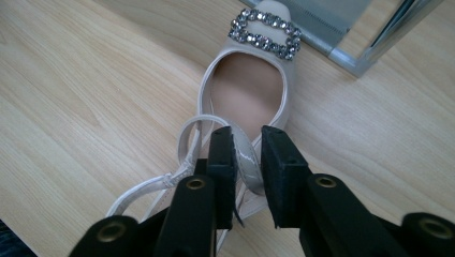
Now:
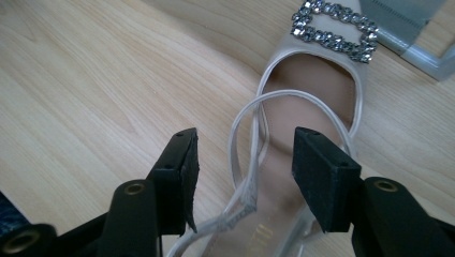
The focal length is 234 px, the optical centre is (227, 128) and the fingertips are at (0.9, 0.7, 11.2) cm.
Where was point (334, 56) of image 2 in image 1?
[263, 54]
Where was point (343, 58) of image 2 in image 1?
[271, 56]
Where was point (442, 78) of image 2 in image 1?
[360, 75]
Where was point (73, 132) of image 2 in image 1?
[40, 126]
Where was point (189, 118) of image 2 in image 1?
[148, 112]
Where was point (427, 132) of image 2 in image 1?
[350, 120]
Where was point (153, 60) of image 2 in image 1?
[118, 61]
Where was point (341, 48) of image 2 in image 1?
[269, 48]
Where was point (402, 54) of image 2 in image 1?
[328, 55]
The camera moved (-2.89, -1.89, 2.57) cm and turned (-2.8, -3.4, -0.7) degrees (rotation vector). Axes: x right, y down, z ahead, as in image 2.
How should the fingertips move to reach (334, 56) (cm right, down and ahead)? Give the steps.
In image 1: (263, 54)
Lens distortion: small
Corrected for the turn = (263, 54) rotated by (2.8, 3.4, 0.7) degrees = (279, 41)
Disparity in x = 279 - 334 = -55 px
Pixels from centre = 279 - 227 = 52 px
Depth = (focal length * move right - pixels from centre * move ahead) / disparity = (234 * (-2.89) - 52 * 2.57) / (-55) = (-676.26 - 133.64) / (-55) = -809.9 / (-55) = 14.7 cm
Right of the camera = (x - centre x) * depth / focal length = (334 - 227) * 14.7 / 234 = 6.7 cm
Down from the camera = (y - centre y) * depth / focal length = (56 - 128) * 14.7 / 234 = -4.5 cm
From the fingertips = (right, down, depth) - fingertips = (6.7, -4.5, 14.7) - (0.9, 0.7, 11.2) = (5.8, -5.2, 3.5) cm
Between the fingers? no
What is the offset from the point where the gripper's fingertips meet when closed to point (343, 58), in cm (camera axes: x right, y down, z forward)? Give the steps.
In image 1: (271, 56)
Lens distortion: small
Corrected for the turn = (271, 56) rotated by (2.8, 3.4, 0.7) degrees = (287, 43)
Disparity in x = 287 - 343 = -56 px
Pixels from centre = 287 - 227 = 60 px
Depth = (focal length * move right - pixels from centre * move ahead) / disparity = (234 * (-2.89) - 60 * 2.57) / (-56) = (-676.26 - 154.2) / (-56) = -830.46 / (-56) = 14.8 cm
Right of the camera = (x - centre x) * depth / focal length = (343 - 227) * 14.8 / 234 = 7.3 cm
Down from the camera = (y - centre y) * depth / focal length = (58 - 128) * 14.8 / 234 = -4.4 cm
From the fingertips = (right, down, depth) - fingertips = (7.3, -4.4, 14.8) - (0.9, 0.7, 11.2) = (6.4, -5.1, 3.6) cm
Between the fingers? no
